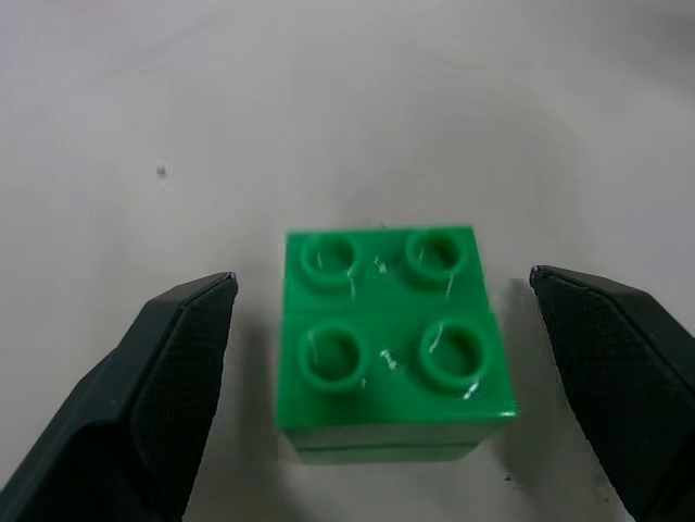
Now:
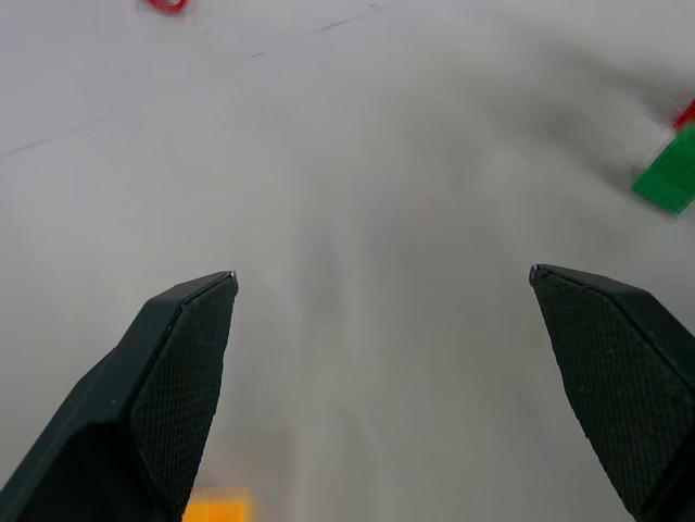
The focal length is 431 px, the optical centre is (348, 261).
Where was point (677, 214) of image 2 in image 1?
out of view
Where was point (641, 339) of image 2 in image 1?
on the gripper
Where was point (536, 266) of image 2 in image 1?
on the gripper
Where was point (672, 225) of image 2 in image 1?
out of view
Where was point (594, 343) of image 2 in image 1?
on the gripper
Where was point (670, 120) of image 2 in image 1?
out of view
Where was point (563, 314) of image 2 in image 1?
on the gripper
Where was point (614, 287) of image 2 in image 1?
on the gripper
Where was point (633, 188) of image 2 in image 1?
out of view
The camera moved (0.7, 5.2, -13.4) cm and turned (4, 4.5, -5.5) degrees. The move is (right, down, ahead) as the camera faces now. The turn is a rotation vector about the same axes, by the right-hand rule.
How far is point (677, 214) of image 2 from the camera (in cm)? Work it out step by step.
Match in image 1: out of view, so can't triangulate
Estimated depth ≈ 25.6 cm
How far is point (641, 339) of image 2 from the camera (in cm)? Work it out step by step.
Match in image 1: it moves with the camera, so can't triangulate
Estimated depth ≈ 6.5 cm
